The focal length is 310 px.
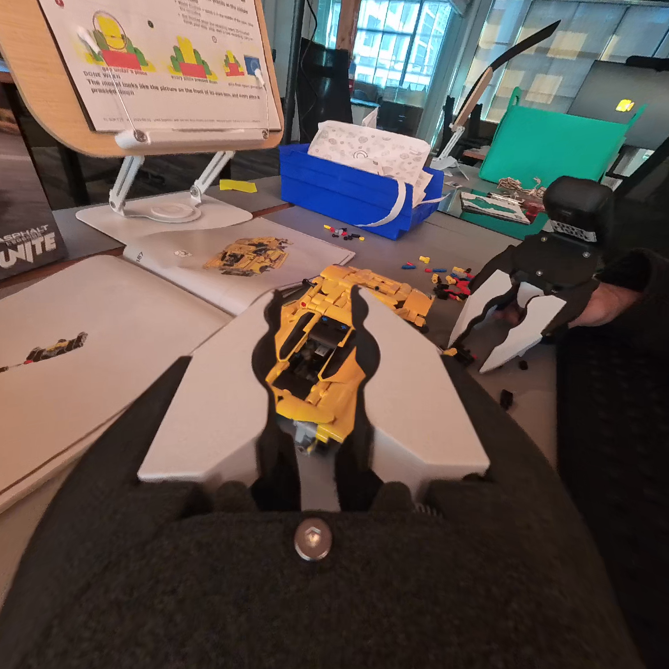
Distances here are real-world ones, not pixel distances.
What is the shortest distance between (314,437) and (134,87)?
1.303 ft

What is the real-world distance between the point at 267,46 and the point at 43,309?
0.476m

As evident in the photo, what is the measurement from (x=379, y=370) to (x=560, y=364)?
0.357 metres

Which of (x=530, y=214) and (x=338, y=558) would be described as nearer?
(x=338, y=558)

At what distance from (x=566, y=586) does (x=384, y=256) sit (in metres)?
0.492

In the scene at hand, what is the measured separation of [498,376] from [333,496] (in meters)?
0.215

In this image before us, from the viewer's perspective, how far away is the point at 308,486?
0.680ft

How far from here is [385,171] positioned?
2.014 feet

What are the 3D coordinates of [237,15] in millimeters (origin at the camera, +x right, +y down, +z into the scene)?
(-133, -434, 399)

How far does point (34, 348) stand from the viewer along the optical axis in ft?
0.787

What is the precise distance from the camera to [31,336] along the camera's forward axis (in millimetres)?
248

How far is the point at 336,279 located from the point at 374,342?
19.6cm

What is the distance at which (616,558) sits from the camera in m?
0.194

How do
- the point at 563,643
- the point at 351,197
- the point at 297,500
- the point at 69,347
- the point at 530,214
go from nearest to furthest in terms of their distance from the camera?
the point at 563,643 → the point at 297,500 → the point at 69,347 → the point at 351,197 → the point at 530,214

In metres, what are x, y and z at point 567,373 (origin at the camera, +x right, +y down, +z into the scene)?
(0.238, 0.039, 0.336)

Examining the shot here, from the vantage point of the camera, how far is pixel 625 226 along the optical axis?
107.7cm

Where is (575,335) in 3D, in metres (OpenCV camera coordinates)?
(0.294, -0.001, 0.398)

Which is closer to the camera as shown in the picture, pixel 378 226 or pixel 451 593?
pixel 451 593

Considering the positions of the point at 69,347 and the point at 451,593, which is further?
the point at 69,347

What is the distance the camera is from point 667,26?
4.564 meters

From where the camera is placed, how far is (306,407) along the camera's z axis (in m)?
0.189

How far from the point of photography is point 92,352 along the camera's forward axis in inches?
9.69

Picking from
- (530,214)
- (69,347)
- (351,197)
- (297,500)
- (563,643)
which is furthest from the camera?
(530,214)
